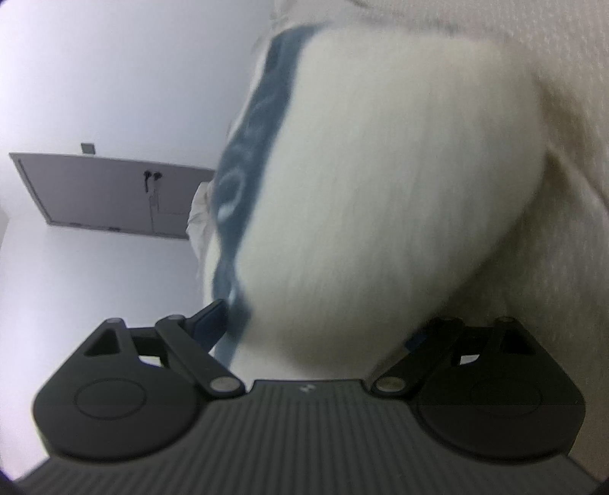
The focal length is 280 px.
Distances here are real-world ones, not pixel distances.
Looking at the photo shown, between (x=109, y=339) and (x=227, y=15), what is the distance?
1.143 meters

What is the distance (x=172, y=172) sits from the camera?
153.7cm

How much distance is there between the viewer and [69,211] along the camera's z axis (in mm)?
1634

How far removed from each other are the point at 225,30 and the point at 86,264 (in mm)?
1979

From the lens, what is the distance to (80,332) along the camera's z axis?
4.933 feet

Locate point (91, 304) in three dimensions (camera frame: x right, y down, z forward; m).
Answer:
(-1.633, 0.542, 1.639)

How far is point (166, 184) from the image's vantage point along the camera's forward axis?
1618 mm

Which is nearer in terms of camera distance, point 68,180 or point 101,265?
point 68,180

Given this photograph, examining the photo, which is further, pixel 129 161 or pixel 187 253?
pixel 187 253

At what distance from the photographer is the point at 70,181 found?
1.375 m

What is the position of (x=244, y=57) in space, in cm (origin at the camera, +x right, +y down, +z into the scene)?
(-25.8, -72.5, 99.1)

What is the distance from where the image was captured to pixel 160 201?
1.749 metres

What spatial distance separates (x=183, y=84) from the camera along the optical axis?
1.047 meters

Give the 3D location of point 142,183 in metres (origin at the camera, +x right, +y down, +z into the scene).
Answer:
(-1.041, -0.315, 1.566)

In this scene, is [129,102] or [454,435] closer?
[454,435]

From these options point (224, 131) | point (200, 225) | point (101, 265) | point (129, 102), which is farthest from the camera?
point (101, 265)

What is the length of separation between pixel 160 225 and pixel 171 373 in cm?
223.5

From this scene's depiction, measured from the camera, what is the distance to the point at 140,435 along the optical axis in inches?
1.41

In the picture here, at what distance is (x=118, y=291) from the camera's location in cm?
178.3

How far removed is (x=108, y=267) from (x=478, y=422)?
94.43 inches

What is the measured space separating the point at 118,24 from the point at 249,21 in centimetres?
54.2

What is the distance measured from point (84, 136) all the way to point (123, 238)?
1055mm

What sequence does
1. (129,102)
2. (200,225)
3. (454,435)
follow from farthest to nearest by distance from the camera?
1. (129,102)
2. (200,225)
3. (454,435)
